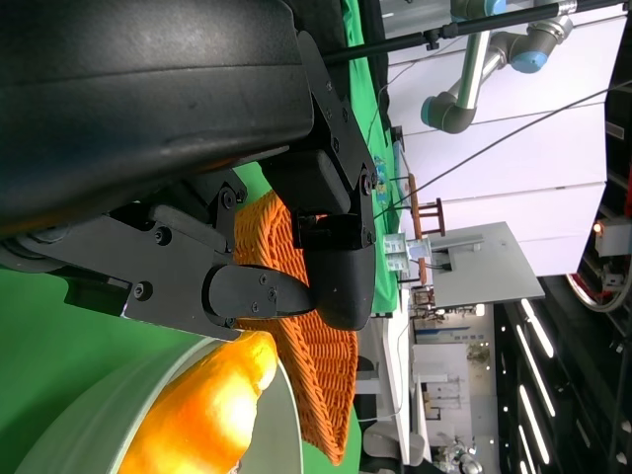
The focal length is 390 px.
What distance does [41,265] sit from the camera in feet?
0.234

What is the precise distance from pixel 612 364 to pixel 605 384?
10.72 inches

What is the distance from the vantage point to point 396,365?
129.0 centimetres

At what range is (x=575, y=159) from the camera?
1.972 metres

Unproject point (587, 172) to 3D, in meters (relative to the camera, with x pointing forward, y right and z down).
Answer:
(1.999, 1.386, -0.344)

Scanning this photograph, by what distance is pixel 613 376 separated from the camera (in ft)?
15.595

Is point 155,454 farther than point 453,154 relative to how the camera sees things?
No

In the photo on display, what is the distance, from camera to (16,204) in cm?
5.3

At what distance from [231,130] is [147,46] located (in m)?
0.019

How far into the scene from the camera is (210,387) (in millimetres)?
152

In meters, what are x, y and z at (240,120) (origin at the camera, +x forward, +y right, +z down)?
(0.074, -0.016, -0.023)

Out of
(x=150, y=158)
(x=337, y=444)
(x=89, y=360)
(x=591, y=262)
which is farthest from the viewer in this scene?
(x=591, y=262)

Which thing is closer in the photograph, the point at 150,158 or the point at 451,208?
the point at 150,158

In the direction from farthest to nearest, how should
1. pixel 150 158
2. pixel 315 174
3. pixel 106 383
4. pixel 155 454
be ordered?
pixel 106 383
pixel 155 454
pixel 315 174
pixel 150 158

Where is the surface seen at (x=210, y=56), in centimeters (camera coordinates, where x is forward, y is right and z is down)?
(6.9, -2.0, -3.2)

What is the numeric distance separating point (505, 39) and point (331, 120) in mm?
1766

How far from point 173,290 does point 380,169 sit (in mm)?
986

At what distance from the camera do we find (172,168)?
0.214ft

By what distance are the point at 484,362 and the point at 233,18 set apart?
6.192 meters

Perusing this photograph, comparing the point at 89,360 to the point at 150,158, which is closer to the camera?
the point at 150,158

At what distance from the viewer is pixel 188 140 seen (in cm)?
6.5

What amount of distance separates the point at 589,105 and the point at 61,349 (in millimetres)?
2248

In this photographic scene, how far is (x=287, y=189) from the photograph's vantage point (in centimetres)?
12.3
